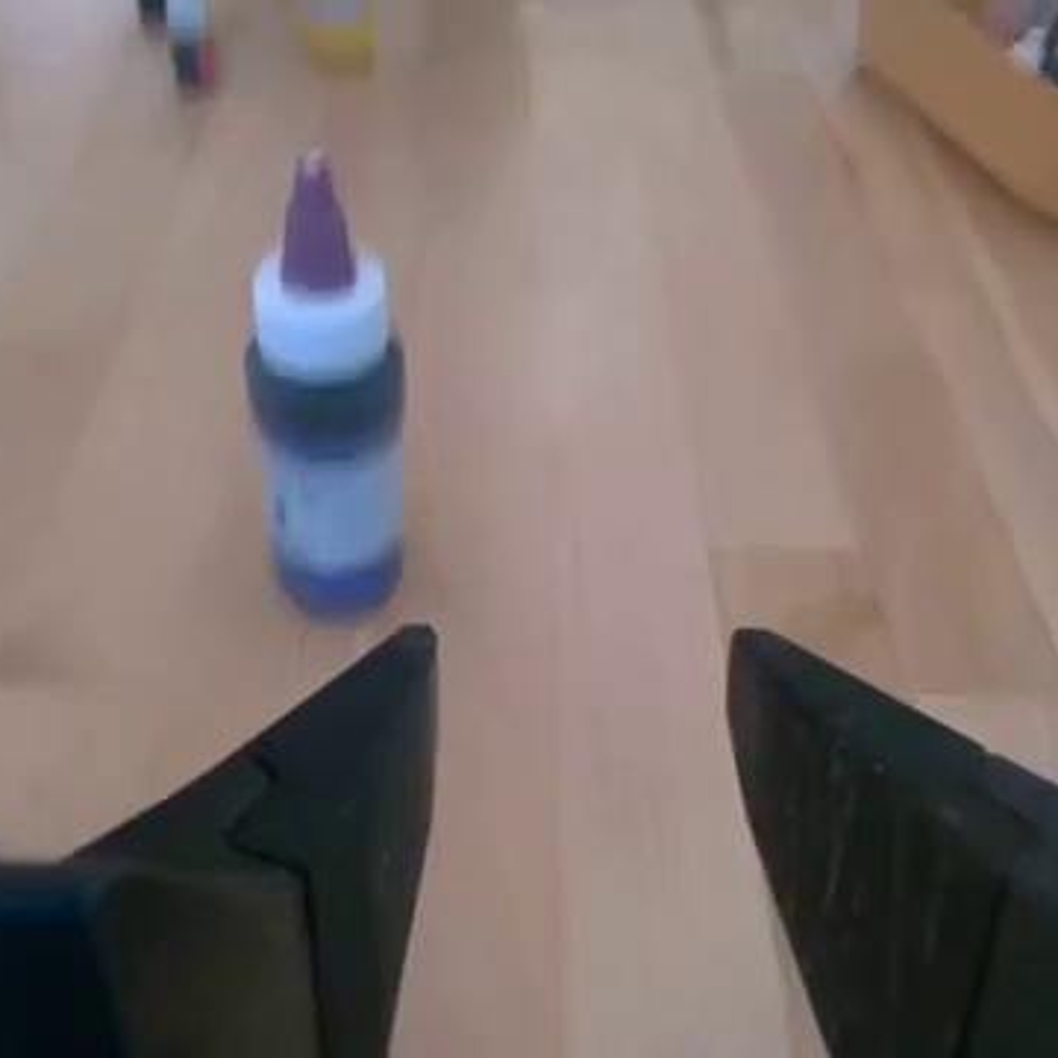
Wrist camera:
Determine whether the blue bottle is wider than 0.013m.
Answer:
yes
Let me know the depth of the blue bottle. Tell me briefly.
Answer:
Maybe 0.189m.
